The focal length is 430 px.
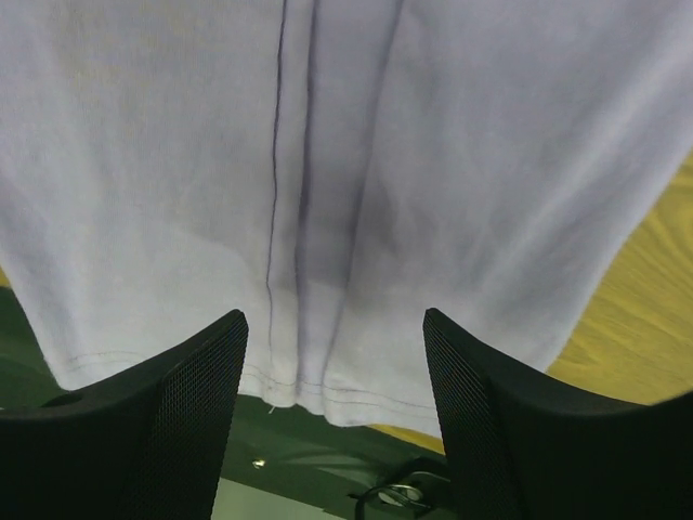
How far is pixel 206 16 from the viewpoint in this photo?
0.117 metres

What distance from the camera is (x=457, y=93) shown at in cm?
12.4

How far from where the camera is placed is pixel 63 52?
127 mm

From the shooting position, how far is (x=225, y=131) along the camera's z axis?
13.8 cm

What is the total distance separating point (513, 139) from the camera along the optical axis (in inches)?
5.16

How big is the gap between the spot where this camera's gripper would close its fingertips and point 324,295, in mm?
33

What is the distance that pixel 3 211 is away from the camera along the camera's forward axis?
16.4cm

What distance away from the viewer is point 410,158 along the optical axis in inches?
5.44

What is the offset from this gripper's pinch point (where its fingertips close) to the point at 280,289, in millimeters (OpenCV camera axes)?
(-23, -8, 31)

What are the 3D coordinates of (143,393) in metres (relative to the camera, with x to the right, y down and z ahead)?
(-0.038, 0.024, 0.080)

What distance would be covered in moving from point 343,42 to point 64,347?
195mm

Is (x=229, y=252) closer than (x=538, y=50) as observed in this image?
No

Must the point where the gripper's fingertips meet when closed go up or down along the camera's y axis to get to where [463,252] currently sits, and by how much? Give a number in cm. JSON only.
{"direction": "up", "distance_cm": 2.3}

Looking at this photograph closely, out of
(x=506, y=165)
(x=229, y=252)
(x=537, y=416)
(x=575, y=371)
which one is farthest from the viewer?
(x=575, y=371)

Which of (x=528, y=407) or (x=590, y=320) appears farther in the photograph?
(x=590, y=320)

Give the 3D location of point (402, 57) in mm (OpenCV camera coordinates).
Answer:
(15, -57, 119)

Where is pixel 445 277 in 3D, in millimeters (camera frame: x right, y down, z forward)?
(38, 6, 170)

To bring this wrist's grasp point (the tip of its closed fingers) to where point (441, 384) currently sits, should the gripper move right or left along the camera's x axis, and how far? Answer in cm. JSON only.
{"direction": "right", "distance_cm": 3.2}

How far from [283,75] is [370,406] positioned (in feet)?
0.579

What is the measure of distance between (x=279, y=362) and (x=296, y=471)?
5.08 inches

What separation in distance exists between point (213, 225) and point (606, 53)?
0.136 metres

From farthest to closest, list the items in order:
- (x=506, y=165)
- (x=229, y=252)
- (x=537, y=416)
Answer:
(x=229, y=252) > (x=506, y=165) > (x=537, y=416)

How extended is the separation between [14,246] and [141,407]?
0.142 meters

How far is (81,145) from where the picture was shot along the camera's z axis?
144 mm

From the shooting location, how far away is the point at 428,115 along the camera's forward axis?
12.9 centimetres

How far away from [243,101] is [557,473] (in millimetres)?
124

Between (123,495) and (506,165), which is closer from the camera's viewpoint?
(123,495)
